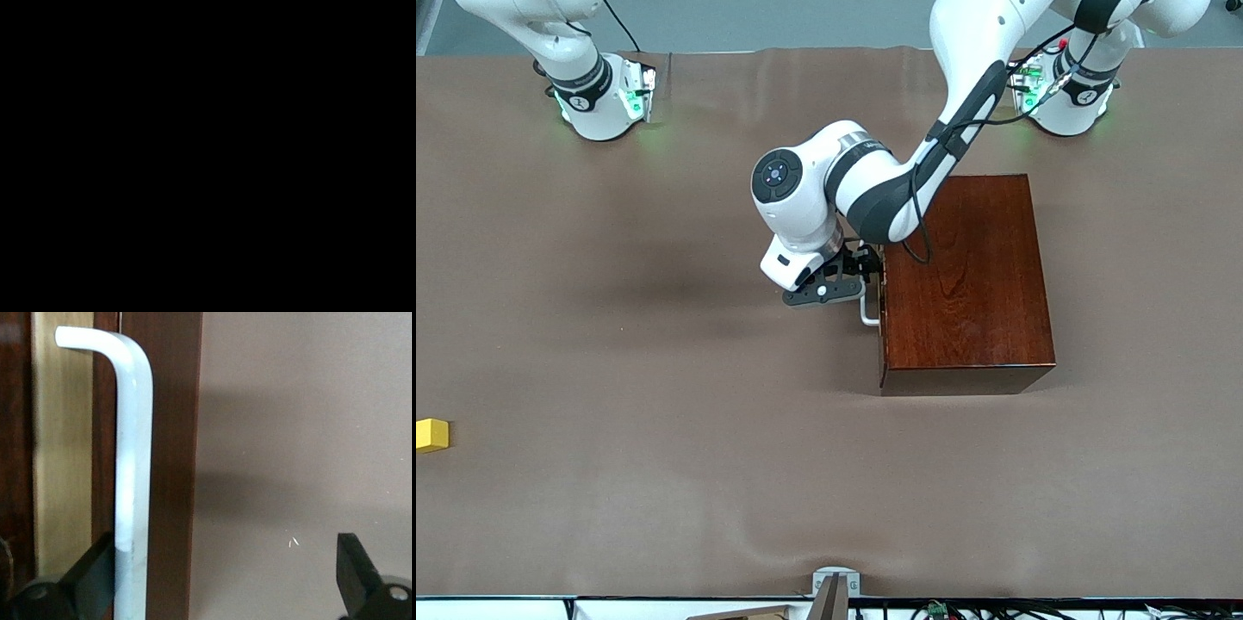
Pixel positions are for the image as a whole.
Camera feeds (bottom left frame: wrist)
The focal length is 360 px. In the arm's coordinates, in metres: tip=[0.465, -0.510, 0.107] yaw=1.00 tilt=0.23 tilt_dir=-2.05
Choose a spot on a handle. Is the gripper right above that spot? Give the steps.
Handle: pixel (134, 467)
Spot straight below the gripper: (274, 479)
Error right in the image ≈ -0.024 m
Error up in the image ≈ 0.047 m
Image right, in the arm's axes = (cos(yaw), sin(yaw)) = (cos(1.00), sin(1.00)) = (0.540, 0.841)
Image up, in the arm's axes = (-sin(yaw), cos(yaw)) = (-0.841, 0.540)
Move = error right × image right + error up × image up = -0.024 × (0.540, 0.841) + 0.047 × (-0.841, 0.540) = (-0.052, 0.005) m
Goal = tip + move = (0.465, -0.510) + (-0.052, 0.005) = (0.413, -0.505) m
Length of the move = √((-0.052)² + 0.005²) = 0.052 m
Lined up (within 0.02 m)? 0.052 ≥ 0.02, so no
